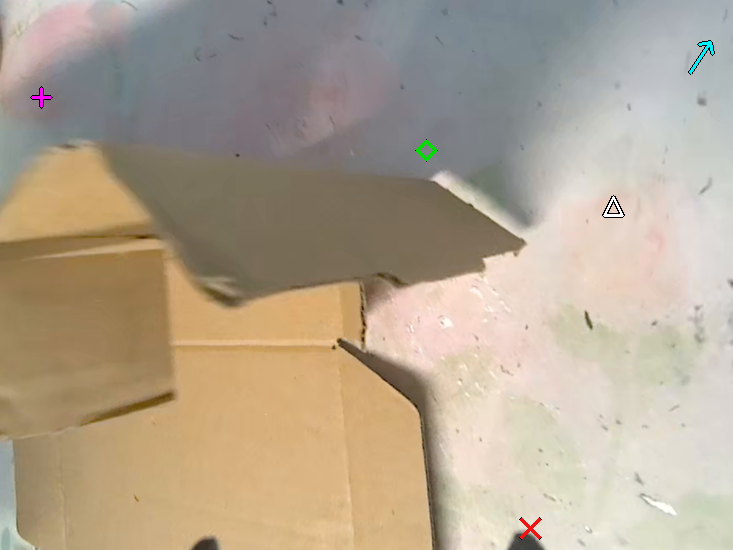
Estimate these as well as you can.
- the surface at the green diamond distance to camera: 9.8 inches.
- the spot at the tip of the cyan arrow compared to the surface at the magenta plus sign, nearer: The spot at the tip of the cyan arrow.
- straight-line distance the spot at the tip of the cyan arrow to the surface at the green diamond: 4.3 inches.
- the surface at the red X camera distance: 9.4 inches.
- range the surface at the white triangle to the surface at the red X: 4.9 inches.
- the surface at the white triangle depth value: 8.3 inches.
